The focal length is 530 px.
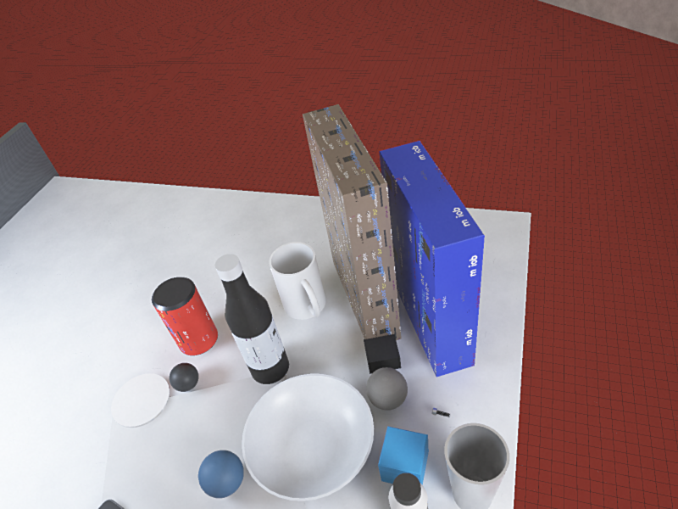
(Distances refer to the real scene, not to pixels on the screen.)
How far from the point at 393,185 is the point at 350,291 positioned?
201 mm

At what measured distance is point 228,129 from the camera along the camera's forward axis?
259.0 cm

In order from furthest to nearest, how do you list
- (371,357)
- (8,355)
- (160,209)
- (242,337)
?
(160,209), (8,355), (371,357), (242,337)

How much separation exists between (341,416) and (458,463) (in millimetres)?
172

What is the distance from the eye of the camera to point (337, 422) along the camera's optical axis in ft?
2.378

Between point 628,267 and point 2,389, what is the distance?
5.454 feet

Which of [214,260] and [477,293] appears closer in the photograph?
[477,293]

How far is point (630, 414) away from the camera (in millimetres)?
1328

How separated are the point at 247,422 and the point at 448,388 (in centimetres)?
28.1

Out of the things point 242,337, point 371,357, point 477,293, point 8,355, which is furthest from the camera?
point 8,355

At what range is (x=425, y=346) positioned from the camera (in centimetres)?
77.8

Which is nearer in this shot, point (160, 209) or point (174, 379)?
point (174, 379)

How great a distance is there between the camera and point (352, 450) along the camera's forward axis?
0.688 metres

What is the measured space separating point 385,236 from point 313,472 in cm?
31.7

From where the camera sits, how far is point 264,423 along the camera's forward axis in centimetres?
72.2

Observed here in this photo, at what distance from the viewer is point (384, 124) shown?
2.429m

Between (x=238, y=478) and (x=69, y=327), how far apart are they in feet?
1.519

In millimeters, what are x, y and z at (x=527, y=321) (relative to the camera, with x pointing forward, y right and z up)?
(1564, 557, -199)

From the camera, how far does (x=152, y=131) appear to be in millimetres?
2676

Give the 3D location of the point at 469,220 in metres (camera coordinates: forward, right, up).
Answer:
(0.601, 0.149, 0.039)

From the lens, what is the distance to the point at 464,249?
1.933 ft

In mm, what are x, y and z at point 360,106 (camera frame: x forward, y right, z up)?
(2570, 105, 718)

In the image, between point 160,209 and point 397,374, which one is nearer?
point 397,374
